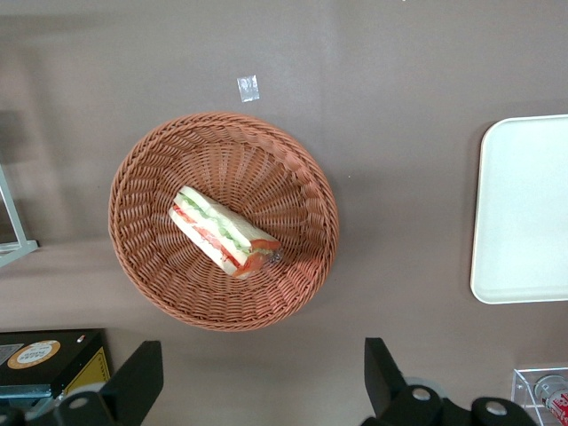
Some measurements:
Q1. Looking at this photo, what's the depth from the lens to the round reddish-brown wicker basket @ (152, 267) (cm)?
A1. 48.8 cm

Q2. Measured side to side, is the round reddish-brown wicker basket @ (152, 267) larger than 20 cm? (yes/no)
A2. yes

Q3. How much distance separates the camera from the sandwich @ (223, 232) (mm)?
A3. 397 mm

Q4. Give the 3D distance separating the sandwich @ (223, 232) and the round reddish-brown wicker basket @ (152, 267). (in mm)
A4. 158 mm

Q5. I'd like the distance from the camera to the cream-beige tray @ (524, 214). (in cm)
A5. 47.7 cm

